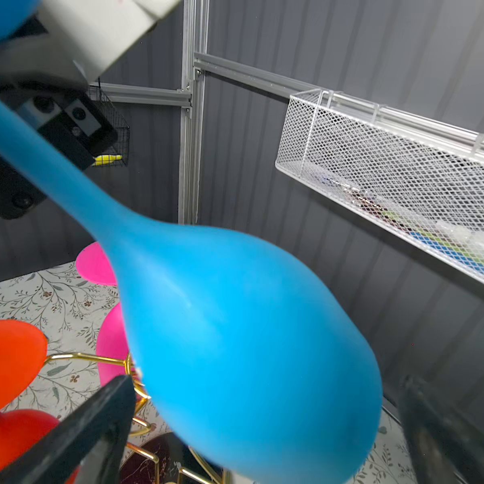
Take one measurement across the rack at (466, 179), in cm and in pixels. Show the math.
True span ~ 15.6 cm
Endpoints: (438, 257), (483, 136)
Span in pixels = sqrt((483 - 438)**2 + (257 - 136)**2) = 129 px
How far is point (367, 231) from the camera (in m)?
0.507
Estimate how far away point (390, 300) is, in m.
0.507
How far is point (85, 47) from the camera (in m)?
0.130
